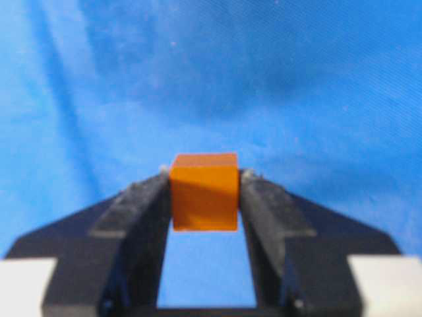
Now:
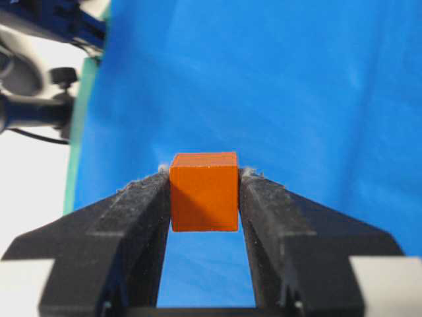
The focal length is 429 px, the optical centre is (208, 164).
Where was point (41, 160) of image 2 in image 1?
out of view
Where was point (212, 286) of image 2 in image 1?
out of view
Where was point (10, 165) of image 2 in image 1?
out of view
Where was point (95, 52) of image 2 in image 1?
out of view
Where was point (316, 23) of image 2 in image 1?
out of view
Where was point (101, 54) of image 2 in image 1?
out of view
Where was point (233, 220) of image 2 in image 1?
moved
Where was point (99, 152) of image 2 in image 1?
out of view
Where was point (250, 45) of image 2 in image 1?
out of view
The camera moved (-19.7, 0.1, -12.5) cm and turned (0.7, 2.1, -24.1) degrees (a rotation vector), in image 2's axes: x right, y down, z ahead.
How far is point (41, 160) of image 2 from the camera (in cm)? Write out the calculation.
Same point in image 1: out of view, so can't triangulate
Depth by eye ≈ 41.5 cm
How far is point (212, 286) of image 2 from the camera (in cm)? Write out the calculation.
Same point in image 1: out of view, so can't triangulate
Depth by eye ≈ 38.9 cm
